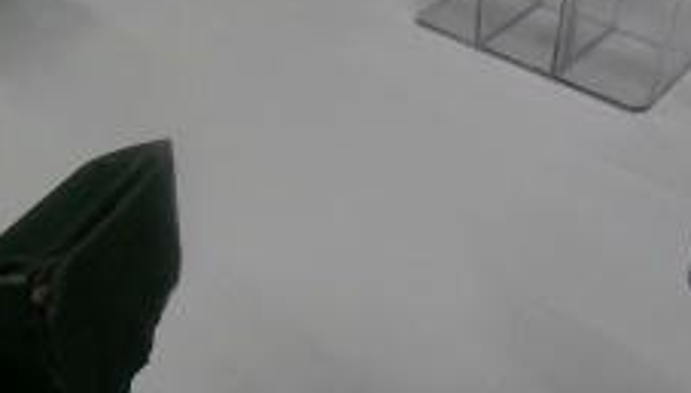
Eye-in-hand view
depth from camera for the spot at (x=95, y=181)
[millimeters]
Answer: 81
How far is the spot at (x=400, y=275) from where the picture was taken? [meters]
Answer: 0.220
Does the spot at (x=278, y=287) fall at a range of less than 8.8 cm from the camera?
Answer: No.
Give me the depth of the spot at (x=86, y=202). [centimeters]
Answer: 7.6
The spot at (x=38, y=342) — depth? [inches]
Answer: 2.6
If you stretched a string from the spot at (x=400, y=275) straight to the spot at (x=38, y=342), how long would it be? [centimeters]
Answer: 16.2
